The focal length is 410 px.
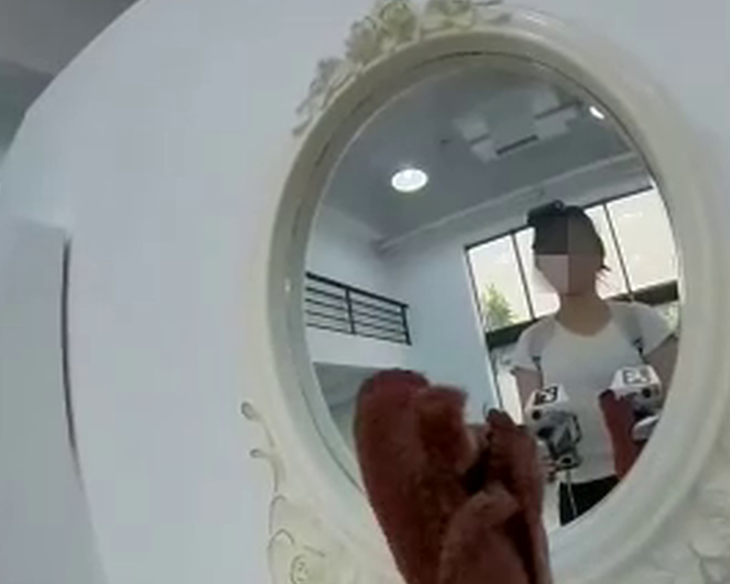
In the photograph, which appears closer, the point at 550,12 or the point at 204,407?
the point at 550,12

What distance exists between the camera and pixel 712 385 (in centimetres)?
23.3

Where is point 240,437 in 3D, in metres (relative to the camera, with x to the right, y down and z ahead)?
(-0.175, 0.187, 0.557)

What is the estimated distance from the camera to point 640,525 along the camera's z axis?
0.786 ft

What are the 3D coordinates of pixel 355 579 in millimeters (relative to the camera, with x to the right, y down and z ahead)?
(-29, 317, 408)

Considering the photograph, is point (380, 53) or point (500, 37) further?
point (380, 53)

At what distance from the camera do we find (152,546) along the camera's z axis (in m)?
0.714

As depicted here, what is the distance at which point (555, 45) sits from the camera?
1.240 ft

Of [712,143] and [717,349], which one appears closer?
[717,349]

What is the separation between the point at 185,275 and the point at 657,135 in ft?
2.241

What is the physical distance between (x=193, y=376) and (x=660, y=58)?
725 millimetres

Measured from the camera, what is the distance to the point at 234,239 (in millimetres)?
632

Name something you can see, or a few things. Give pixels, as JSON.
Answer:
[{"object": "mirror", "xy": [506, 352]}]

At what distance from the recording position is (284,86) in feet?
2.091

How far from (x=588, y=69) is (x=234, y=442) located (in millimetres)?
606

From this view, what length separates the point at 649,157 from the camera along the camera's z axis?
31.3 centimetres

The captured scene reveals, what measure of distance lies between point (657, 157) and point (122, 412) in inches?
38.59

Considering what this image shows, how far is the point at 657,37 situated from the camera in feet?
1.124
